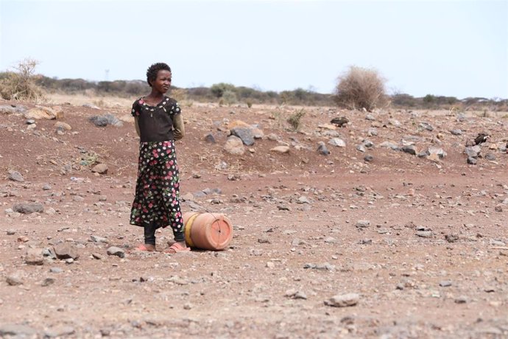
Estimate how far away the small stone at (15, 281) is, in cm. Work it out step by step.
Opposite edges: (5, 281), (23, 281)
Physical size: about 11.9 cm
Size in pixels = 23 - 5 = 18 px
Focal length: about 1420 px
Depth = focal length * physical size / size in pixels = 1420 * 11.9 / 18 = 938.8 cm
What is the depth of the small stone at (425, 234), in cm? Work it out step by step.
Opposite edges: (415, 234), (432, 234)
Physical size: about 18.1 cm
Size in pixels = 432 - 415 = 17 px
Depth = focal length * physical size / size in pixels = 1420 * 18.1 / 17 = 1511.9 cm
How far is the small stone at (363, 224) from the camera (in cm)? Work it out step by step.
Opposite edges: (355, 224), (370, 224)
Physical size: about 16.9 cm
Size in pixels = 370 - 355 = 15 px
Depth = focal length * physical size / size in pixels = 1420 * 16.9 / 15 = 1599.9 cm
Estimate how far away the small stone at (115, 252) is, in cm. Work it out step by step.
Opposite edges: (106, 250), (125, 254)
Physical size: about 15.7 cm
Size in pixels = sqrt((125 - 106)^2 + (254 - 250)^2) = 19 px
Depth = focal length * physical size / size in pixels = 1420 * 15.7 / 19 = 1173.4 cm
